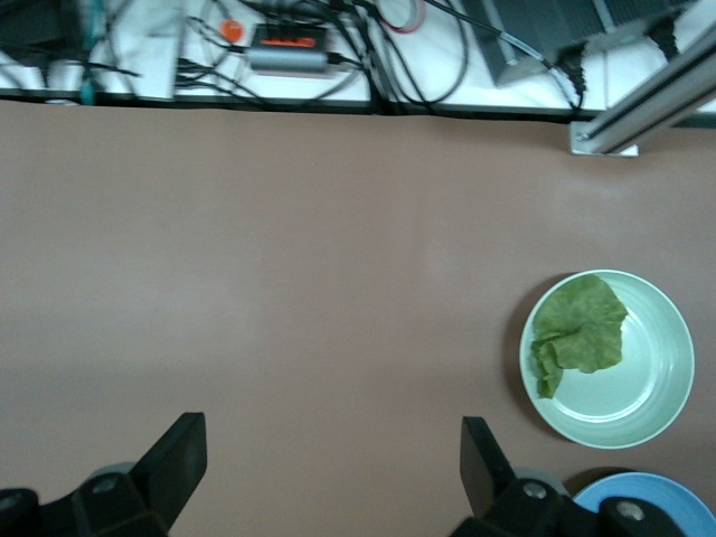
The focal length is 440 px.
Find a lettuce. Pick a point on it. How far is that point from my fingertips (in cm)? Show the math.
Where the fingertips would meet: at (334, 437), depth ≈ 16.4 cm
Lettuce: at (577, 321), depth ≈ 49.2 cm
Ahead = object depth - fingertip depth = 49.2 - 16.4 = 32.8 cm
Right of the fingertips ≈ 25.7 cm
Down from the fingertips ≈ -0.7 cm
Distance = sqrt(ahead^2 + right^2 + down^2) = sqrt(32.8^2 + 25.7^2 + (-0.7)^2) = 41.7 cm
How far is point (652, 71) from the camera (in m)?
0.54
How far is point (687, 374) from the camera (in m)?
0.48
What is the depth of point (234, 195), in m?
0.51
